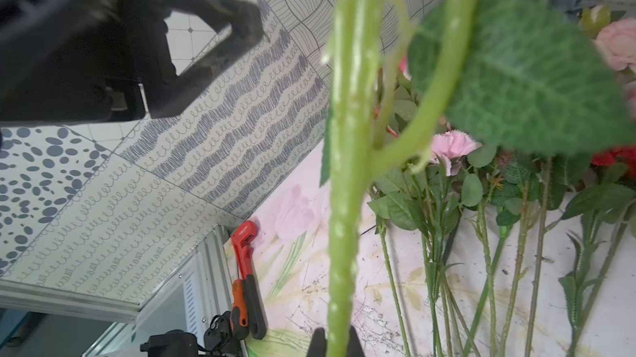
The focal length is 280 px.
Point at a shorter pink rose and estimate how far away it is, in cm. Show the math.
Position in the image: (633, 42)
Edge pixels: (633, 18), (633, 72)
Apparent span = 72 - 18 = 54 px
Real span ≈ 4.9 cm
Depth = focal length × real span / apparent span = 280 × 4.9 / 54 = 25.4 cm
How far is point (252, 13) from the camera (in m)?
0.129
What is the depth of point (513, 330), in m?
0.287
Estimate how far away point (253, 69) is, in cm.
50.2
